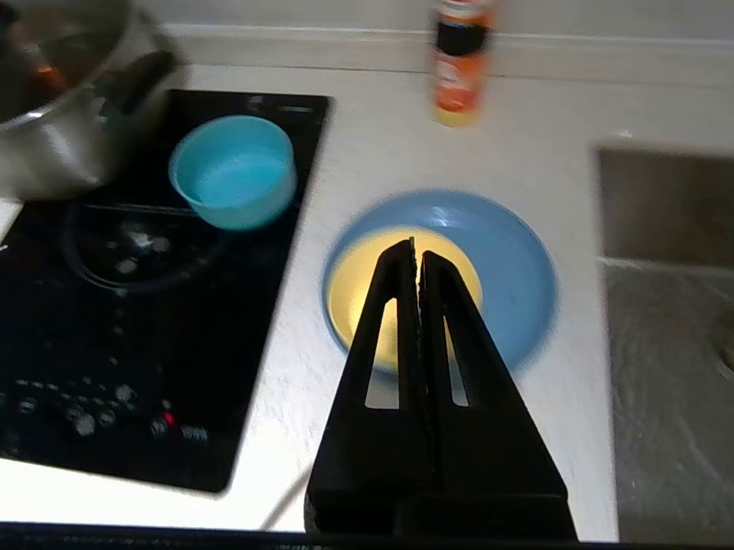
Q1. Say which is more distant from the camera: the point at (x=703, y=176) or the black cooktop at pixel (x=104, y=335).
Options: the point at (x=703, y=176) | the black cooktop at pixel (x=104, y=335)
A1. the point at (x=703, y=176)

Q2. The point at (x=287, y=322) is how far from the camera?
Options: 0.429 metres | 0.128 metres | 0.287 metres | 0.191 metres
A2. 0.429 metres

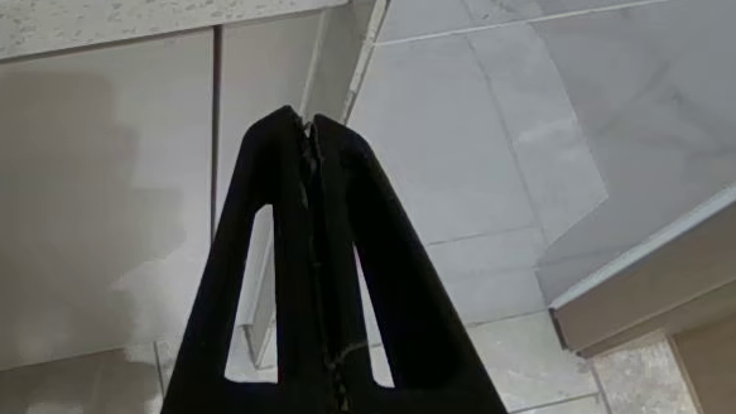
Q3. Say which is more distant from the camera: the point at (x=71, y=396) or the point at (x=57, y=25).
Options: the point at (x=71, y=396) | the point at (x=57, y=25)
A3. the point at (x=71, y=396)

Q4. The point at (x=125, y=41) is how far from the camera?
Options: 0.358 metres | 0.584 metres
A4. 0.358 metres

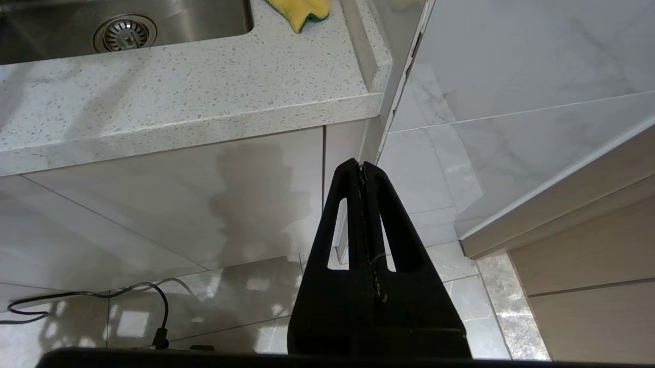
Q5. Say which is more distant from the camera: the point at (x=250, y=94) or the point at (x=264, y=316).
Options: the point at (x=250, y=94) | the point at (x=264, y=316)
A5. the point at (x=264, y=316)

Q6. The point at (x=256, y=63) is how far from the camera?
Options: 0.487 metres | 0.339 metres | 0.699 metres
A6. 0.339 metres

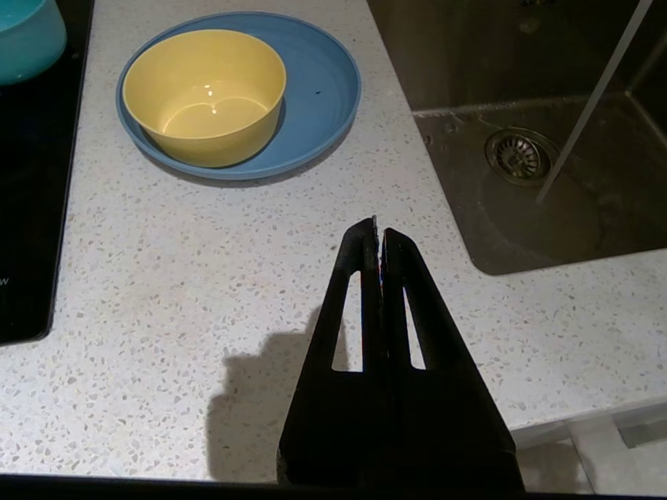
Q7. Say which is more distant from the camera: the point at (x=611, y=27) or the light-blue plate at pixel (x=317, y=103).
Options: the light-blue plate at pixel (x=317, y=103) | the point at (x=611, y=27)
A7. the point at (x=611, y=27)

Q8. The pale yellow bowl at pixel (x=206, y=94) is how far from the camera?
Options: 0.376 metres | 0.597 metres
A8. 0.376 metres

